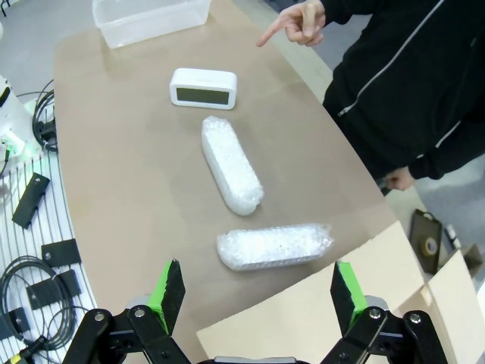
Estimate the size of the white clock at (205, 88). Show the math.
Physical span: about 13.4 cm
Endpoints: (169, 85), (236, 91)
Span in the image = sqrt((236 - 169)^2 + (91 - 85)^2) = 67 px
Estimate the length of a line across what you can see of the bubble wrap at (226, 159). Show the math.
Physical span: about 18.0 cm
Endpoints: (206, 118), (252, 212)
Span in the image = sqrt((252 - 206)^2 + (212 - 118)^2) = 105 px
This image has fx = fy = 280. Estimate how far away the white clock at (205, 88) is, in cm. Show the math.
Depth = focal length * physical span / span in the image = 280 * 13.4 / 67 = 56.0 cm
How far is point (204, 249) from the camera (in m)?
0.46
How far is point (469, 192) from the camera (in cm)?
167.8
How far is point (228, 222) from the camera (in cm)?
48.0
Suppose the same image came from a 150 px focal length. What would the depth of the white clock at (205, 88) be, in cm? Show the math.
Depth = focal length * physical span / span in the image = 150 * 13.4 / 67 = 30.0 cm
